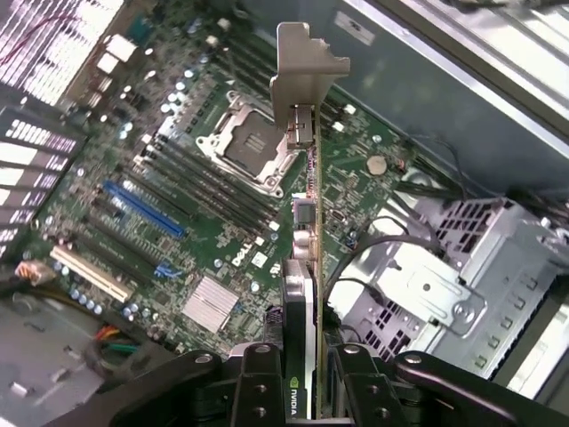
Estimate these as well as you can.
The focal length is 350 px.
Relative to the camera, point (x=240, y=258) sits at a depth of 35.5cm.
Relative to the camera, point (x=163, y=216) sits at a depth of 34.6cm.
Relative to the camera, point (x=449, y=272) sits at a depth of 27.9cm.
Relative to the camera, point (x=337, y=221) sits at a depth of 35.5cm.
